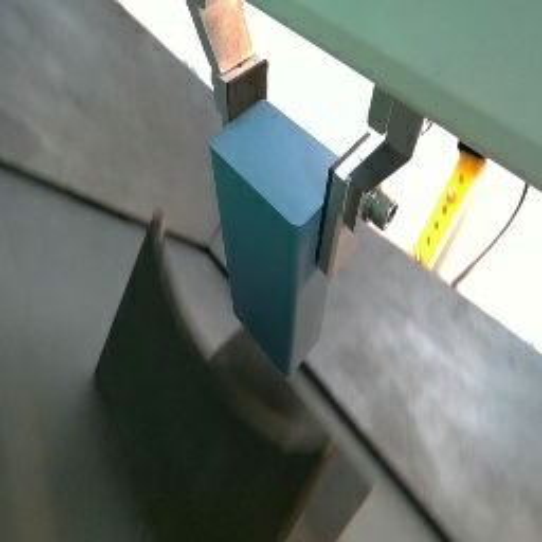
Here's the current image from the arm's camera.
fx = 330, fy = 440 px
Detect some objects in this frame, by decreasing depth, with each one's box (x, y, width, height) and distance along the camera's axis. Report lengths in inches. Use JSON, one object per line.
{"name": "yellow perforated metal bar", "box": [411, 150, 74, 119], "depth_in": 18.7}
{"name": "dark gray curved block", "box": [95, 224, 237, 318], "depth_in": 4.8}

